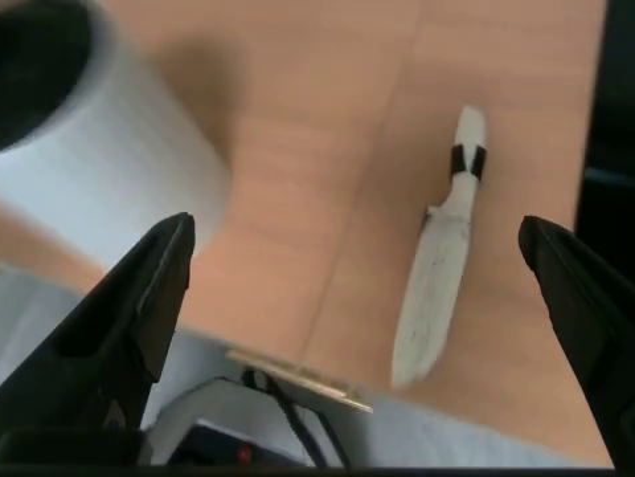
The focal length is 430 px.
| the surface at 130,100 depth | 0.29 m |
| dist the surface at 216,319 to the surface at 130,100 | 0.19 m |
| larger camera distance the surface at 127,342 or the surface at 394,56 | the surface at 394,56 |
| the surface at 306,122 observed depth | 0.46 m |
| the surface at 156,180 camera distance | 0.34 m |
| dist the surface at 156,180 to the surface at 475,109 | 0.30 m |
| Distance (the surface at 127,342, the surface at 306,122) | 0.40 m |
| the surface at 216,319 depth | 0.39 m |
